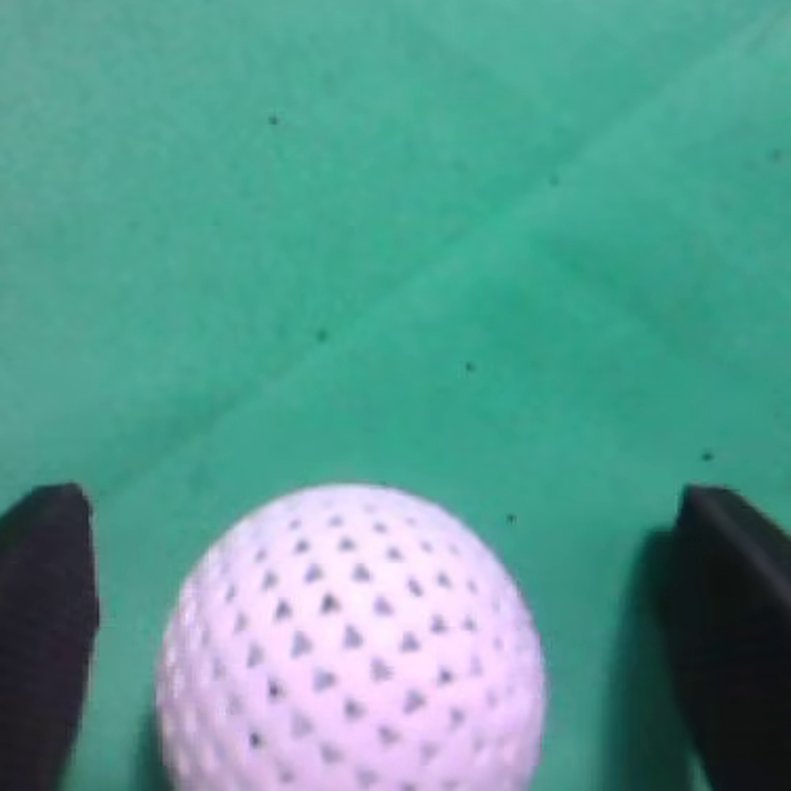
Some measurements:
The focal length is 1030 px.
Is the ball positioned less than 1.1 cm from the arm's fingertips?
no

